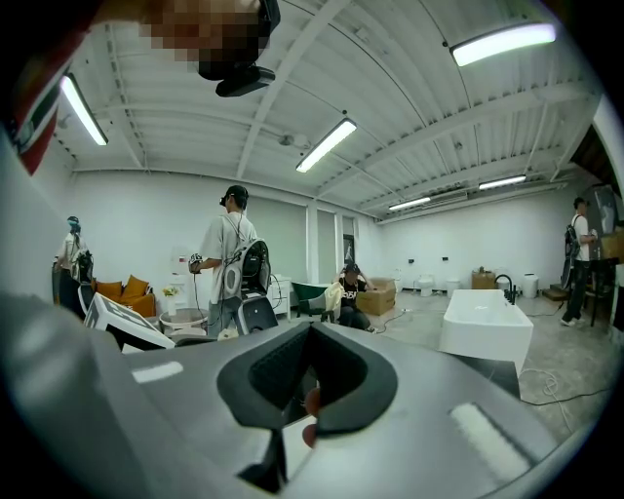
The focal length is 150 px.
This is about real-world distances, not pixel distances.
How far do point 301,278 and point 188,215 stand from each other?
8.980 feet

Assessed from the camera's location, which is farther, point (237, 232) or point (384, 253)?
point (384, 253)

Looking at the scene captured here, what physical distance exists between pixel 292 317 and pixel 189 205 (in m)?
2.863

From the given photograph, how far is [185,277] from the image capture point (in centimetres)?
186.5

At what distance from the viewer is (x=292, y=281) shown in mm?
3412

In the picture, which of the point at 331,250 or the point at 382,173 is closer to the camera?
the point at 382,173

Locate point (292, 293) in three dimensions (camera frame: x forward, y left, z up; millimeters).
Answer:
(3007, 370, -889)

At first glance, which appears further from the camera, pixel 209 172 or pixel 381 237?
pixel 381 237

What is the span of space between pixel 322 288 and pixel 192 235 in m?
2.545

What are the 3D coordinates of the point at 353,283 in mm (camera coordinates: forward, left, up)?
(1929, -581, -430)

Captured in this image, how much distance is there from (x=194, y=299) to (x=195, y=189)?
6.490ft

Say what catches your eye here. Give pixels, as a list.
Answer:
- white tub-like counter (485, 325)

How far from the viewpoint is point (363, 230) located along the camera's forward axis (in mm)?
4635

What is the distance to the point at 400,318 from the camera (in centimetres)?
233.1

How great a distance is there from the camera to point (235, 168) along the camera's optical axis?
7.997ft

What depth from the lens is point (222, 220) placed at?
929mm

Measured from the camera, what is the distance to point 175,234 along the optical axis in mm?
2002

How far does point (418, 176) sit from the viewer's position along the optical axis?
265.2 cm
